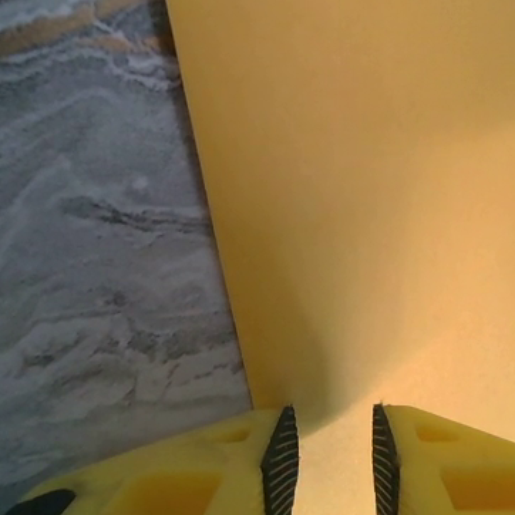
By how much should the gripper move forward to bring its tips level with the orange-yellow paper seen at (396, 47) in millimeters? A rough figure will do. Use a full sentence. For the fingertips to be even with the orange-yellow paper, the arm must advance 17 millimetres.
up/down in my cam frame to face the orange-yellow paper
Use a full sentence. In my own camera frame, to point at the orange-yellow paper I have to go up.
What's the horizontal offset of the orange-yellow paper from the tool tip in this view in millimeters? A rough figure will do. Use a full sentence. Lining my fingers up with the orange-yellow paper takes a sideways move of 9 millimetres to the right.
